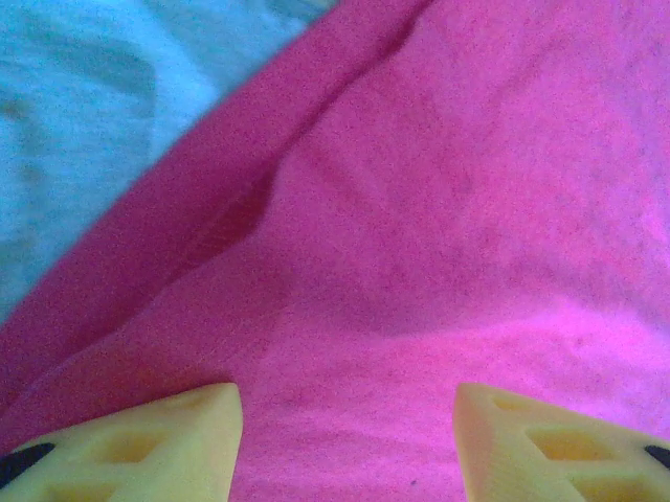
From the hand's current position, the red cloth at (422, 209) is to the right.
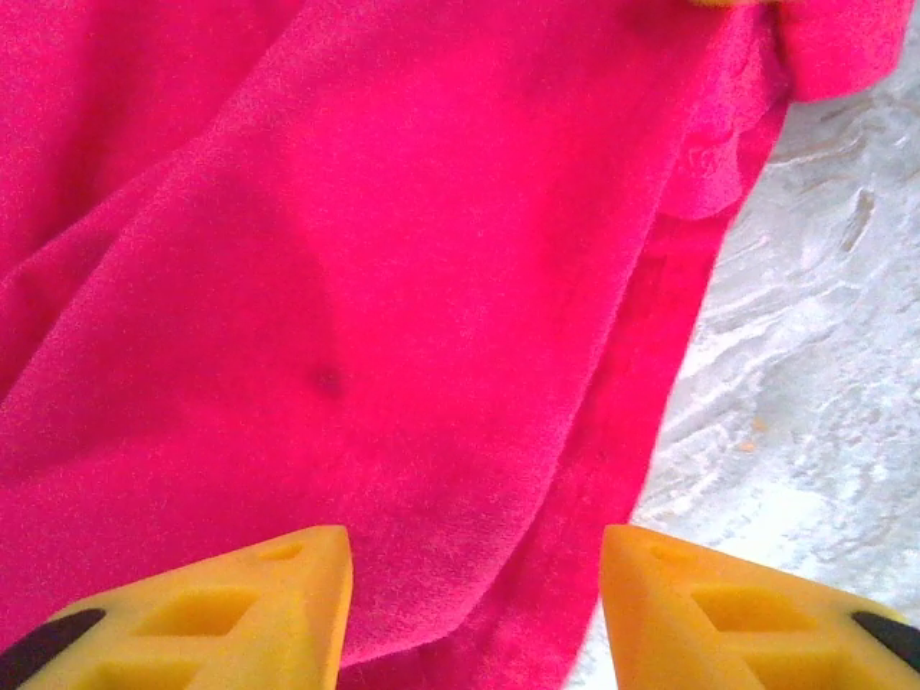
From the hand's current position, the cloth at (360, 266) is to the left.
